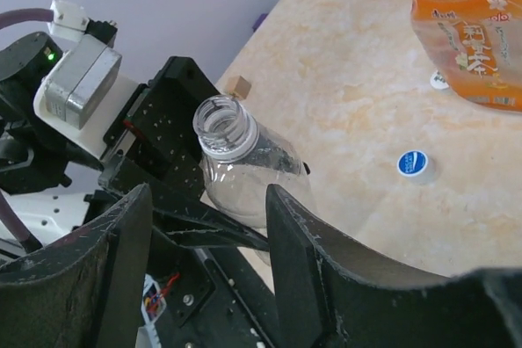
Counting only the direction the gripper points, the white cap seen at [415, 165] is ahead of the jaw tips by 0.128m.
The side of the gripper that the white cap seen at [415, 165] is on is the right.
